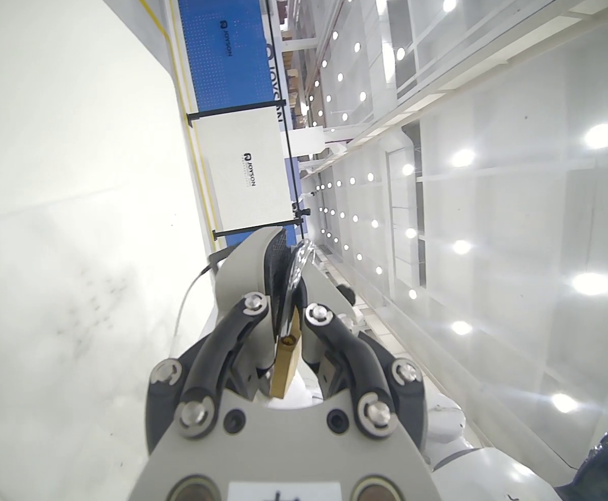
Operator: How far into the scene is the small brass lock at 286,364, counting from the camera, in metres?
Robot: 0.124
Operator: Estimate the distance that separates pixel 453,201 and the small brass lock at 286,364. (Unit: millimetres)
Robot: 5424
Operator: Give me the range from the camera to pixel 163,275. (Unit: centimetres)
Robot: 39.2
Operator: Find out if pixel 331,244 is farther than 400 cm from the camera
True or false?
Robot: True.
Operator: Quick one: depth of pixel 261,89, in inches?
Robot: 102.8
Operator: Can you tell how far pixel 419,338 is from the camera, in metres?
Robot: 5.984
